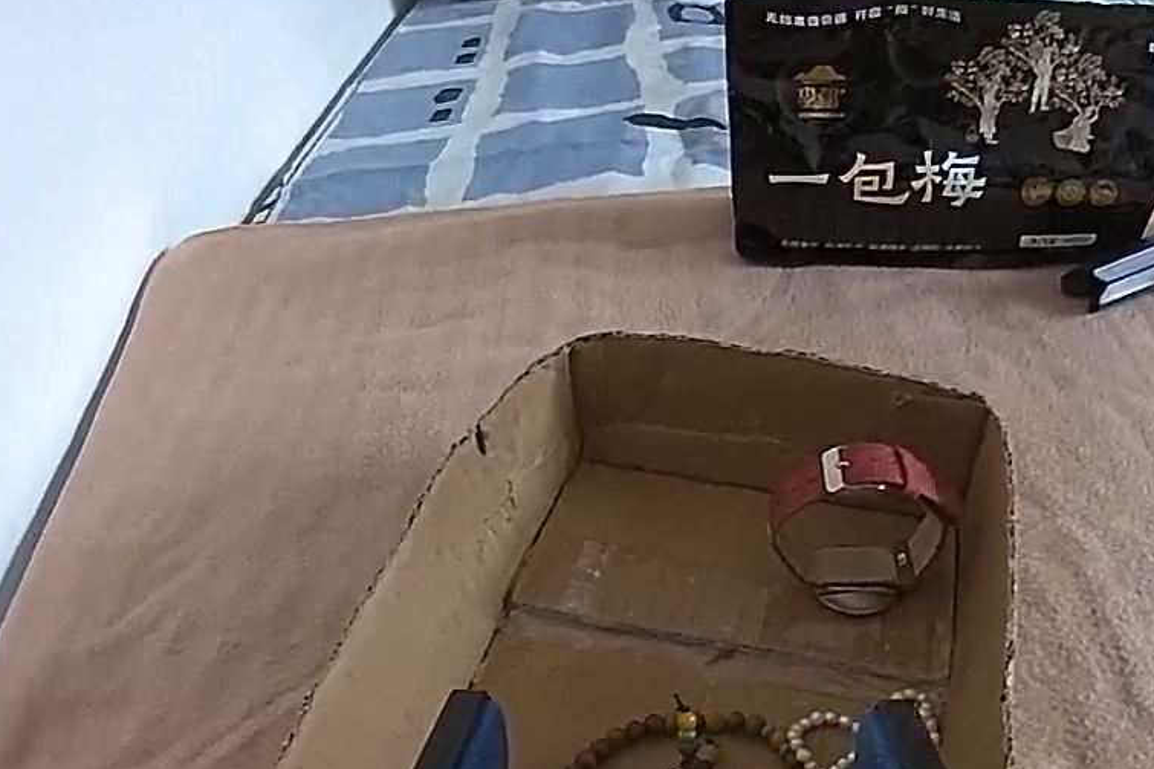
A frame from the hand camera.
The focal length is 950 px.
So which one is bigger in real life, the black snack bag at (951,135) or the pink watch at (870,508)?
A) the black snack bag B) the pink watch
A) the black snack bag
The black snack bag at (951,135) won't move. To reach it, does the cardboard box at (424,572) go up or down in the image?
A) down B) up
B) up
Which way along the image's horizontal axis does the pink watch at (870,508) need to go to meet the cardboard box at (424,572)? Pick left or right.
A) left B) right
A) left
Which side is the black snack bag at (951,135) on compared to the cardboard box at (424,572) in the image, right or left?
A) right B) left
A) right
